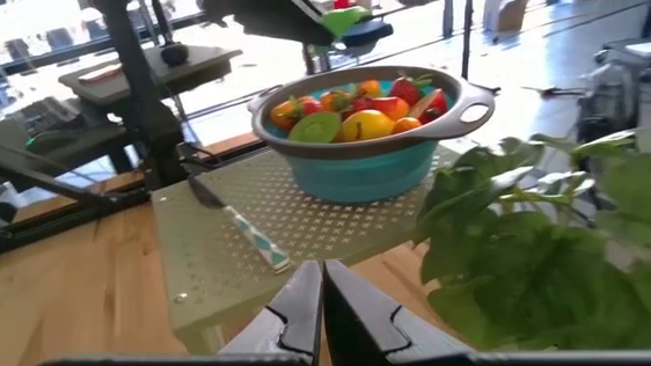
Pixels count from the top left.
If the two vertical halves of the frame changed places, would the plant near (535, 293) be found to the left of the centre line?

yes

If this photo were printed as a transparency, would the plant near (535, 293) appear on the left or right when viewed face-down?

left

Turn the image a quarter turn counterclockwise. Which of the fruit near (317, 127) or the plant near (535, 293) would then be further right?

the plant

